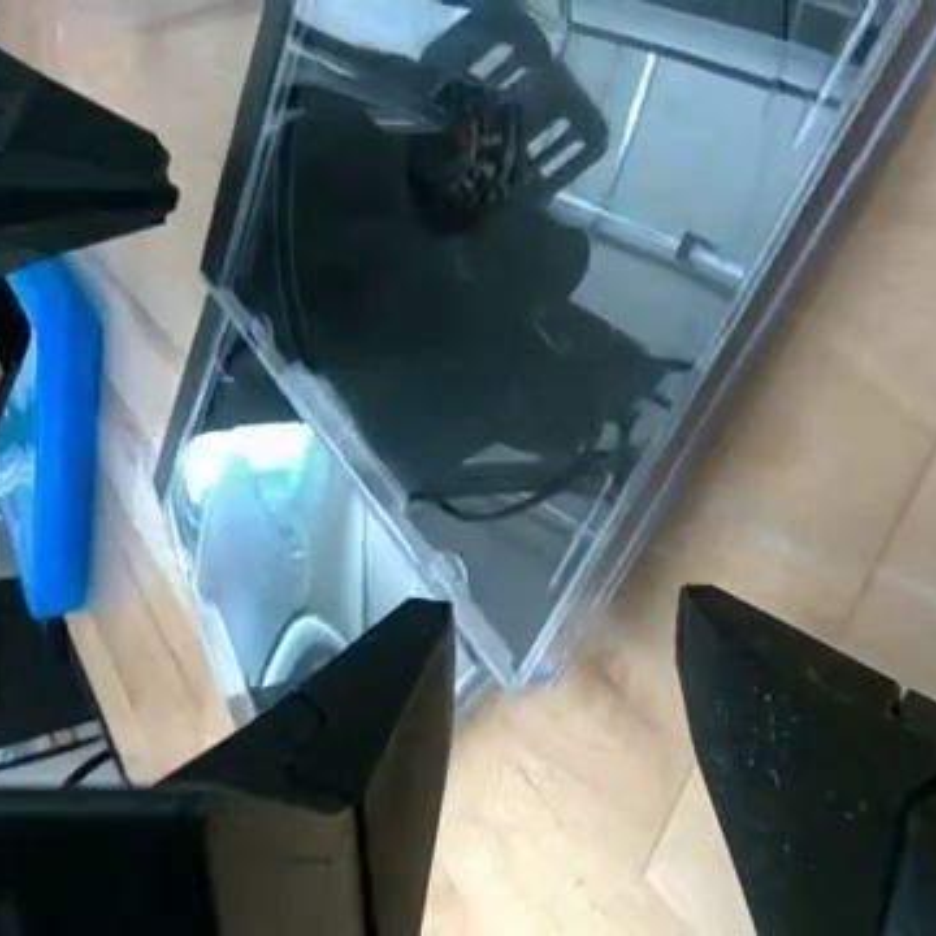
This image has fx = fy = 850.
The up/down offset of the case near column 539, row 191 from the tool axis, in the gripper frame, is 5 cm up.
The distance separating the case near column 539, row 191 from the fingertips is 7 cm.
